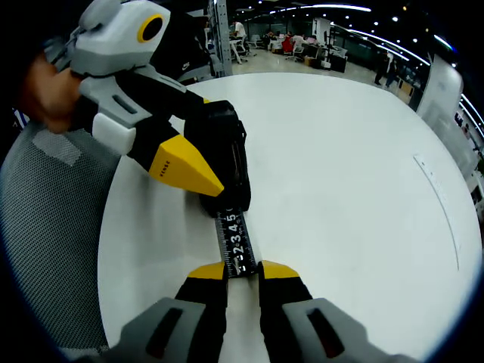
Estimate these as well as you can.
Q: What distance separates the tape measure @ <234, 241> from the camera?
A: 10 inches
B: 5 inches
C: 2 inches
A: B: 5 inches
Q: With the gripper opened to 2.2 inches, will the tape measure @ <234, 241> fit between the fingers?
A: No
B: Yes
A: B: Yes
